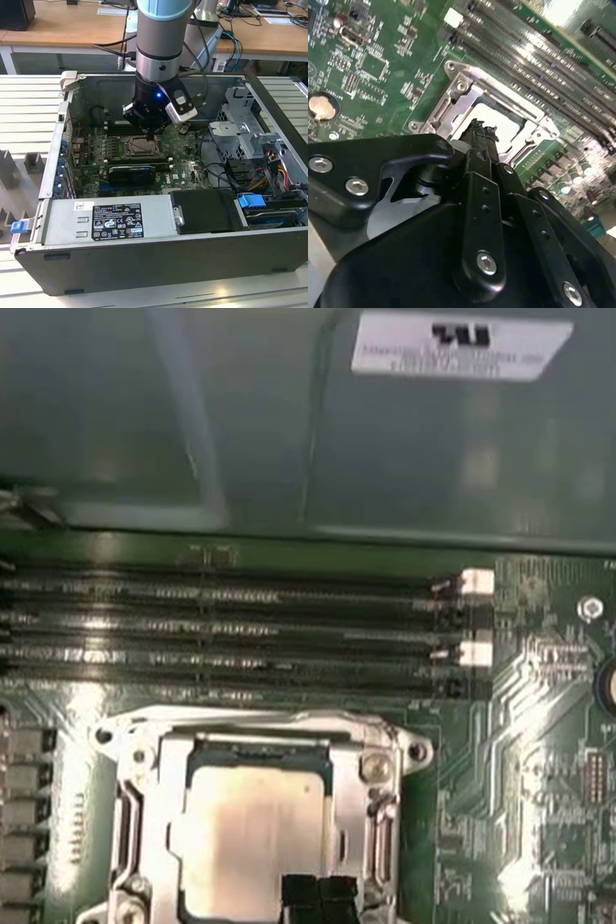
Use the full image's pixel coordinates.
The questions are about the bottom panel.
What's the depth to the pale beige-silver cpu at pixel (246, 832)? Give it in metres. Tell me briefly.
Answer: Roughly 0.191 m from the viewpoint.
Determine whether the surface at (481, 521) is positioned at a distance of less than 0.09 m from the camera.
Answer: No
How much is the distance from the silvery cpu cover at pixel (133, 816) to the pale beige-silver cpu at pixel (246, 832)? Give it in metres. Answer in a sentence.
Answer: It comes to 0.033 m.
